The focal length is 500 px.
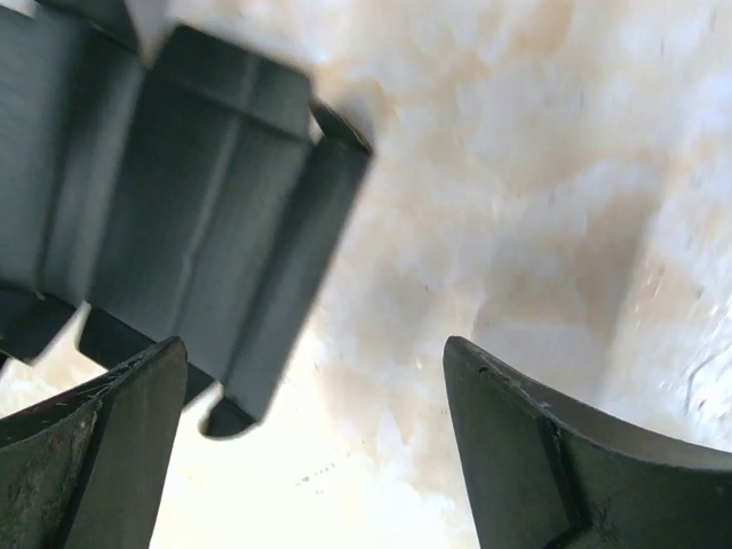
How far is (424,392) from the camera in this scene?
181mm

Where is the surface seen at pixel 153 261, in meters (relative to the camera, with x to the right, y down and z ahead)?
(-0.095, -0.006, 0.214)

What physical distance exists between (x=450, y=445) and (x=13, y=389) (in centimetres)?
28.3

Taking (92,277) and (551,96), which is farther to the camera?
(92,277)

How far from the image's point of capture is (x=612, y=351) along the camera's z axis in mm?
154

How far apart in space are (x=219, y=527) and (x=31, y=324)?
0.434 feet

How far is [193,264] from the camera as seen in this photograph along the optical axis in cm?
21.1

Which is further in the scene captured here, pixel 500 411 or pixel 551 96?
pixel 551 96

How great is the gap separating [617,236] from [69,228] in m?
0.22

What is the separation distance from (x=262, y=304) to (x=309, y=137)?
0.07 metres

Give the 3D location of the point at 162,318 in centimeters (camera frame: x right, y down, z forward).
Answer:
(-9.3, 2.0, 21.9)

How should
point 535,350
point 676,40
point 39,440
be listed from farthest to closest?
point 535,350, point 676,40, point 39,440

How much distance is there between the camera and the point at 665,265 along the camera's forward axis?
0.477ft

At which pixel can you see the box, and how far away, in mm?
(221, 252), 208 mm

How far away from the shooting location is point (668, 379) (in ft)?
0.49

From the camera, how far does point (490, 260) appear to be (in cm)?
16.5

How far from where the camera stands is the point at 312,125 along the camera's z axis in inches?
7.24

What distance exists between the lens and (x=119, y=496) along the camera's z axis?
0.09 m
